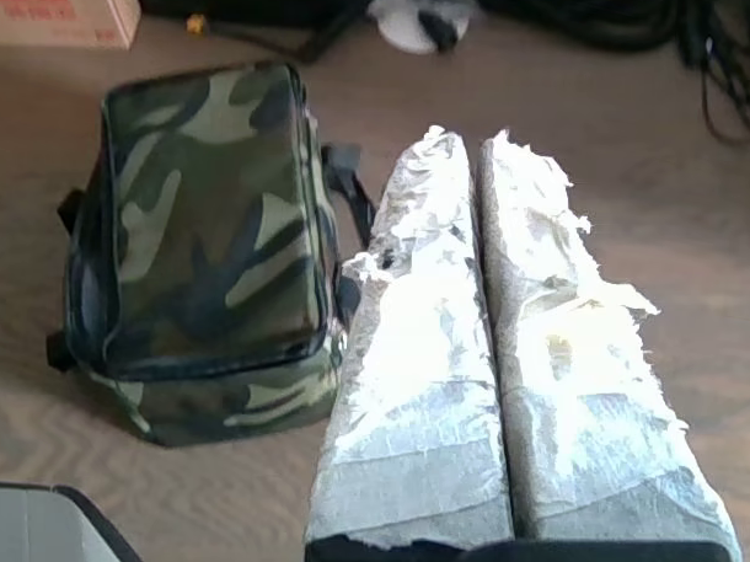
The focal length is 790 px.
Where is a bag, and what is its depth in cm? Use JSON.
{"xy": [210, 310], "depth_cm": 64.6}
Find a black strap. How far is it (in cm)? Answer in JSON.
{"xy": [342, 154], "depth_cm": 81.5}
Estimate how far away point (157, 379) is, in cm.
61.3
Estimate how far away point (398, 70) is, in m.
1.006
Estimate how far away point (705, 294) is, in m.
0.832
